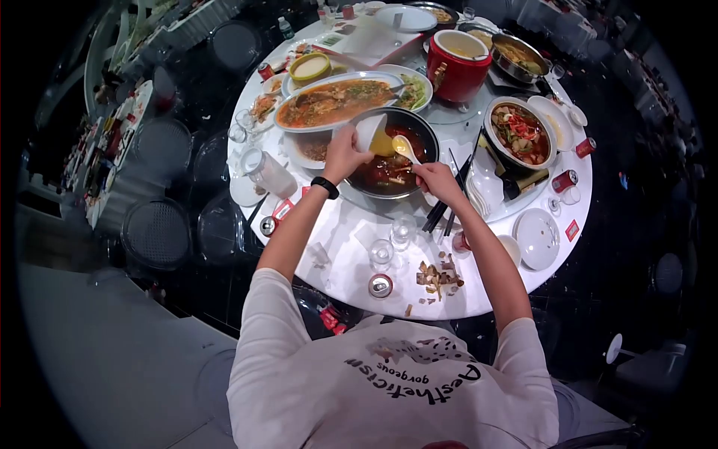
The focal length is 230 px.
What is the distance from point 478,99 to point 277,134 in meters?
0.827

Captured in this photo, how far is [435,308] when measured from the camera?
65.7cm

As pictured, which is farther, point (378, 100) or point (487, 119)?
point (378, 100)

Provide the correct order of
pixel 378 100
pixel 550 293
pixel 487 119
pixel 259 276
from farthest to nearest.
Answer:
pixel 550 293
pixel 378 100
pixel 487 119
pixel 259 276

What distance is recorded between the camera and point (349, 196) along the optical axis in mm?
730

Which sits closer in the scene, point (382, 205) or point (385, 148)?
point (385, 148)

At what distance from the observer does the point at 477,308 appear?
650 mm

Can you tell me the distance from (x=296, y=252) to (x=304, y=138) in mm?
462

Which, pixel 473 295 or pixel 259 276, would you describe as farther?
pixel 473 295

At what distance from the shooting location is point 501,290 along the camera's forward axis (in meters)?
0.326

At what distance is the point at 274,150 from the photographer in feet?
2.630

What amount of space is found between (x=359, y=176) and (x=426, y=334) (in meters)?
0.425

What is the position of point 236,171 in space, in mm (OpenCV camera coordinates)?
(-499, -230, 771)

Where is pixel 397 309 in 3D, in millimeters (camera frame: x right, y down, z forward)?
(101, 240, 672)

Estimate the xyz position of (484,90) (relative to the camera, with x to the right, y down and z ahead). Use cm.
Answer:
(52.7, -61.3, 76.4)

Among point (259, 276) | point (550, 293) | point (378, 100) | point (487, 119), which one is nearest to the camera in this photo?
point (259, 276)

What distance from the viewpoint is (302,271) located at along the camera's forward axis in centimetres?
72.0

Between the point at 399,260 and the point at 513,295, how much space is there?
406mm

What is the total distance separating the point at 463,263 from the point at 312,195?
50.7 centimetres

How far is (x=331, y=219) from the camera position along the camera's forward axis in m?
0.737

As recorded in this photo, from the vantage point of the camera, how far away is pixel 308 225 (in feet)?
1.342

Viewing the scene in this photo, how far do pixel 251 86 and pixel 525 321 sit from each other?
1350 millimetres

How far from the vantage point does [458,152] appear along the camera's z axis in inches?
25.65
